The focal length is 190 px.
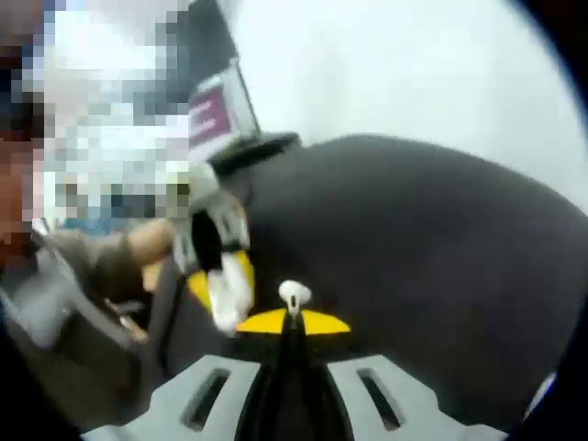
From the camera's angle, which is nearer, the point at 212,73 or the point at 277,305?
the point at 277,305

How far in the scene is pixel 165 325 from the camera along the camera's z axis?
0.507 ft

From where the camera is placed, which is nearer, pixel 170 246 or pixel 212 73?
pixel 170 246

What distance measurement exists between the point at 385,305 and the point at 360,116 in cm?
73.4

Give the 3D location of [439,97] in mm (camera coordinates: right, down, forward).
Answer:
(373, -317, 316)

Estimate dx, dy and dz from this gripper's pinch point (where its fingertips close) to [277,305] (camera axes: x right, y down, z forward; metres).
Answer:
(-0.025, 0.017, 0.028)

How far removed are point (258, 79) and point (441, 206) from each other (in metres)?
1.795

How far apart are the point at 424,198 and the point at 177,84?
834 mm

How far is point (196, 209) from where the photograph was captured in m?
0.207

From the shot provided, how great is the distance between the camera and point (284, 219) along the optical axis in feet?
0.917

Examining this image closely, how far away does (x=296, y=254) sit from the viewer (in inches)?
8.13

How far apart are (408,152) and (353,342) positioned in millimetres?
460

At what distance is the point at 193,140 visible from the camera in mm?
655

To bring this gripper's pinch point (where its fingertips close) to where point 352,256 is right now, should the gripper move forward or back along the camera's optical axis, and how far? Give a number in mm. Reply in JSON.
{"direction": "forward", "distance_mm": 54}

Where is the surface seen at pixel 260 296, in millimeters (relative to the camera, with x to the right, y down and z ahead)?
(-32, 70, 170)

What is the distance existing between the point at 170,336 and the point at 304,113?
1.200 metres

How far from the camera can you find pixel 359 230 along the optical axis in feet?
0.693

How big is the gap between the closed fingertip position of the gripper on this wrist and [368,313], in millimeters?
46

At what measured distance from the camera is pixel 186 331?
0.147 m

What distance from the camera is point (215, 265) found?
180 mm

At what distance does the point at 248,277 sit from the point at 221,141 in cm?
61.4

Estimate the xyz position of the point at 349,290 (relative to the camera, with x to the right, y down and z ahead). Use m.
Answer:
(0.046, 0.058, 0.150)

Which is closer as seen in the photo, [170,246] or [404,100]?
[170,246]

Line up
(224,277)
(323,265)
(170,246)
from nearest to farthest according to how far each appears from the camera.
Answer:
(224,277) < (323,265) < (170,246)

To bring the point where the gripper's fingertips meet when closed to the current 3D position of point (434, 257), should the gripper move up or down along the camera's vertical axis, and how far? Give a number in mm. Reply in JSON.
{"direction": "up", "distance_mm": 21}

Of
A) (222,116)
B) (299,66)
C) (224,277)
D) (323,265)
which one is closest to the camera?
(224,277)

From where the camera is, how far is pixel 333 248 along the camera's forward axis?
7.85 inches
